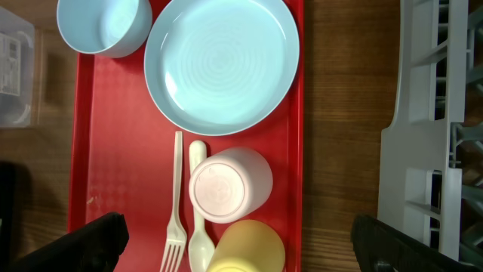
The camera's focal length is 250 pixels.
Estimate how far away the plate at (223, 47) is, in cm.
30.1
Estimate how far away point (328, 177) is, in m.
0.267
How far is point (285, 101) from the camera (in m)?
0.279
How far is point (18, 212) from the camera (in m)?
0.364
